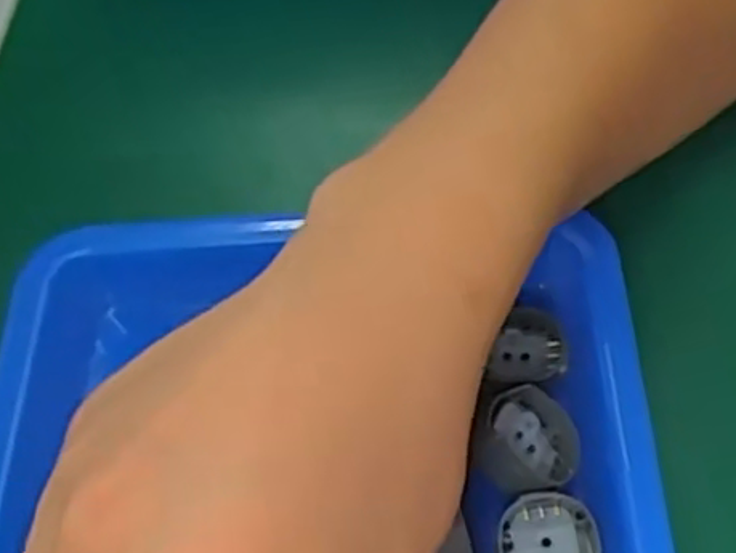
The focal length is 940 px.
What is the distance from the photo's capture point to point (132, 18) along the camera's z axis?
18.29 inches

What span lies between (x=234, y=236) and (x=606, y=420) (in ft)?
0.401

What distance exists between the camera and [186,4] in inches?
18.04

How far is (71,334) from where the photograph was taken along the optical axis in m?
0.289

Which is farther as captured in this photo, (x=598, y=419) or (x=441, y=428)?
(x=598, y=419)

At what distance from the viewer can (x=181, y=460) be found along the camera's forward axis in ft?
0.568

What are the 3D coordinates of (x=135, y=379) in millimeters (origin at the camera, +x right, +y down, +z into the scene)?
(-50, 22, 206)

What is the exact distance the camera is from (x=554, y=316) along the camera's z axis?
10.77 inches

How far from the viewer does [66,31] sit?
47.0 centimetres

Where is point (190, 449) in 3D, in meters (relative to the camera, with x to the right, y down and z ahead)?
(-0.033, 0.032, 0.174)

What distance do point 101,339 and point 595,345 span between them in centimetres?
14.8

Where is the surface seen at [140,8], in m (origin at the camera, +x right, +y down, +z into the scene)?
(-0.107, -0.125, 0.459)

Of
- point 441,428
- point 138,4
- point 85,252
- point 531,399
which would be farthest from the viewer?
point 138,4

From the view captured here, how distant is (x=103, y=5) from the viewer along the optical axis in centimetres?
45.9

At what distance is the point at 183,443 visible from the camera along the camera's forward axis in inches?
6.93

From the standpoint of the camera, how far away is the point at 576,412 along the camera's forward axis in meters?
0.258

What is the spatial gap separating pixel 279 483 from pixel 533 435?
0.332ft

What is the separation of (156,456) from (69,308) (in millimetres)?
126

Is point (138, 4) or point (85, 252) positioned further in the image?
point (138, 4)

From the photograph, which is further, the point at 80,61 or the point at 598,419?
the point at 80,61

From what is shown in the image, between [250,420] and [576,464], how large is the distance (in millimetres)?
111

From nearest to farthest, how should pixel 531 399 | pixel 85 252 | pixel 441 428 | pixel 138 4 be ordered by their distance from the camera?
pixel 441 428
pixel 531 399
pixel 85 252
pixel 138 4
